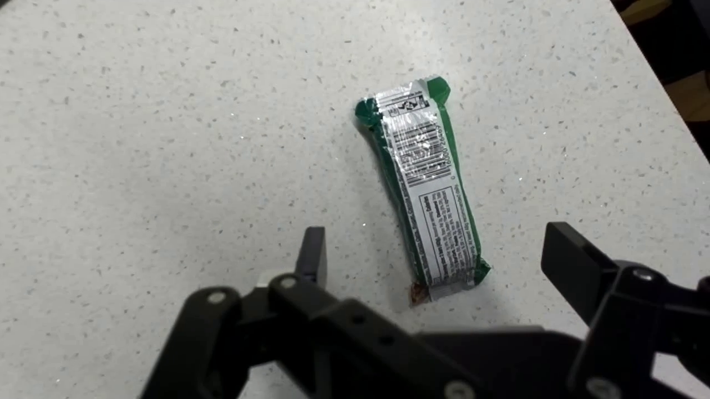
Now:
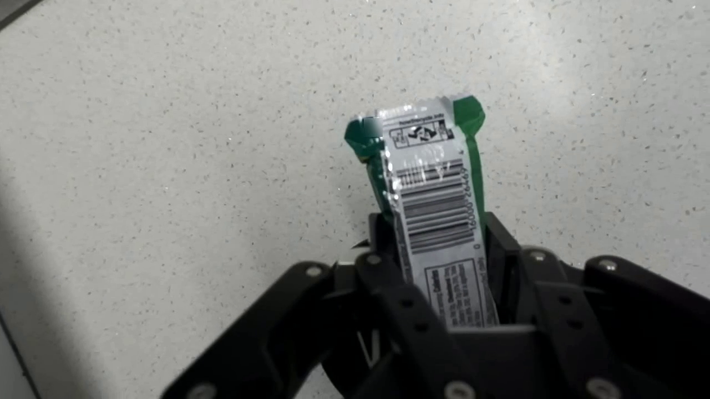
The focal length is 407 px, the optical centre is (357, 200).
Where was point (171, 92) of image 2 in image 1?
[16, 263]
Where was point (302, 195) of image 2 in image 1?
hidden
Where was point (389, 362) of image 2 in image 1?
on the gripper
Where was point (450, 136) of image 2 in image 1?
moved
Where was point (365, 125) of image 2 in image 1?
moved
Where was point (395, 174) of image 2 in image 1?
moved
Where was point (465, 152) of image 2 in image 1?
moved
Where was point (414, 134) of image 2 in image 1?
moved
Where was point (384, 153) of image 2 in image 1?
moved
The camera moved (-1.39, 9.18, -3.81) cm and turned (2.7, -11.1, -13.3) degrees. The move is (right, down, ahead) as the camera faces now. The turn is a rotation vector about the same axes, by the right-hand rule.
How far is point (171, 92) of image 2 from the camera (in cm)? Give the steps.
In image 1: (16, 263)
Lens distortion: small
Without the rotation = (16, 263) rotated by (-2.7, 11.1, 13.3) degrees = (125, 211)
Shift in y = 211 - 92 = 119 px
Pixels from centre = 211 - 200 = 11 px
Depth = (focal length * move down - pixels from centre * move ahead) / shift = (407 * 9.18 - 11 * (-3.81)) / 119 = (3736.26 - (-41.91)) / 119 = 3778.17 / 119 = 31.7 cm
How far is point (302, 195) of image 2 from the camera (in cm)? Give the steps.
In image 1: hidden, so can't triangulate
Depth by eye: about 30.4 cm
